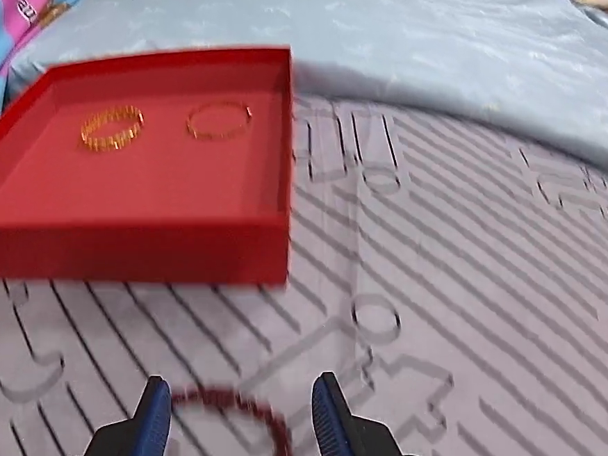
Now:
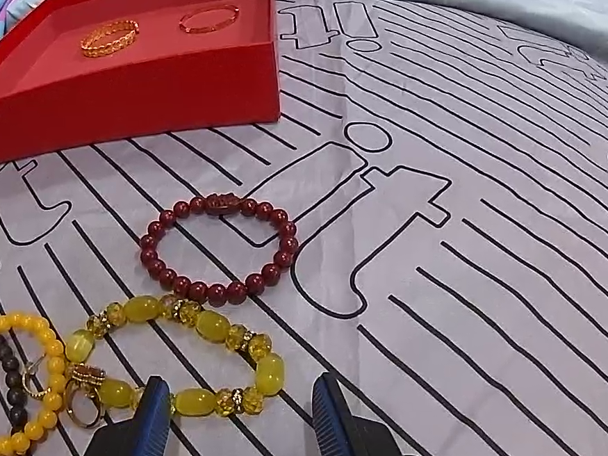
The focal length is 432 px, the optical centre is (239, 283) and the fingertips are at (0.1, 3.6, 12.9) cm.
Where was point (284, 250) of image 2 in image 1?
out of view
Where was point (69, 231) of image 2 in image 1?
[63, 395]
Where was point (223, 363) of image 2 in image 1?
out of view
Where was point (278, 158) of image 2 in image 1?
[281, 343]
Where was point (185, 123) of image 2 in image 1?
[186, 281]
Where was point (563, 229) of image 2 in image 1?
[554, 433]
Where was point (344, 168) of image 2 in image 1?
[347, 358]
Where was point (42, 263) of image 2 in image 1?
[35, 426]
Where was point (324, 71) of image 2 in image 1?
[337, 216]
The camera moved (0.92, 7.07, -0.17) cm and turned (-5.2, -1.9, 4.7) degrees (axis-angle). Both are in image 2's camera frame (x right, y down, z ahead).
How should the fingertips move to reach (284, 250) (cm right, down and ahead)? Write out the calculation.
Same point in image 1: out of view, so can't triangulate
Depth ≈ 17.5 cm
Right of the camera = (x − centre x) × depth ÷ focal length = (284 − 239) × 17.5 ÷ 432 = 1.8 cm
Down from the camera = (y − centre y) × depth ÷ focal length = (250 − 283) × 17.5 ÷ 432 = -1.3 cm
Offset = (right, down, depth) − fingertips = (1.8, -1.3, 17.5) − (0.1, 3.6, 12.9) = (1.7, -4.9, 4.6) cm
Would the fingertips close on that exact spot? no
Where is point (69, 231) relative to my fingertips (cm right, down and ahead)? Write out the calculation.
Same point in image 1: (63, 395)
Lens distortion: too large to triangulate
Depth ≈ 20.7 cm
Right of the camera ≈ -8.7 cm
Down from the camera ≈ -2.6 cm
Offset = (right, down, depth) − fingertips = (-8.7, -2.6, 20.7) − (0.1, 3.6, 12.9) = (-8.8, -6.2, 7.8) cm
Would the fingertips close on that exact spot? no
